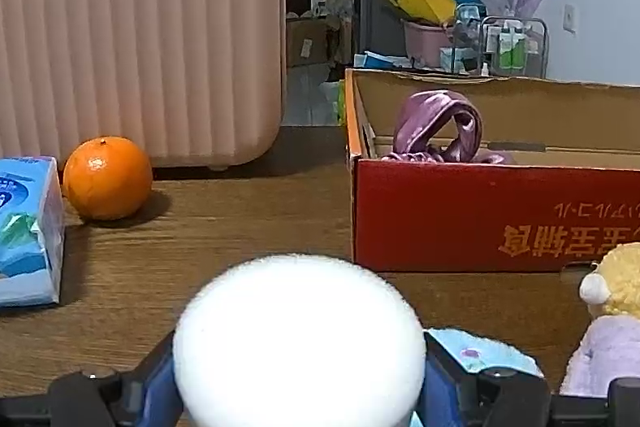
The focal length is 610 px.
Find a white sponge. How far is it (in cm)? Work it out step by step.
Pixel: (298, 355)
Edges: (176, 381), (421, 381)
Size in the image = 421 − 176 = 245 px
Actual size ≈ 4.8 cm
Depth = focal length × actual size ÷ size in the image = 610 × 4.8 ÷ 245 = 12.0 cm
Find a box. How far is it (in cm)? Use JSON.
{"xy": [591, 179], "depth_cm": 32.0}
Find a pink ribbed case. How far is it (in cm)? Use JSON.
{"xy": [72, 14], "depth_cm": 41.8}
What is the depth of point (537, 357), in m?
0.279
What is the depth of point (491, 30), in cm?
190.6
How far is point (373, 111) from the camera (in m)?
0.542
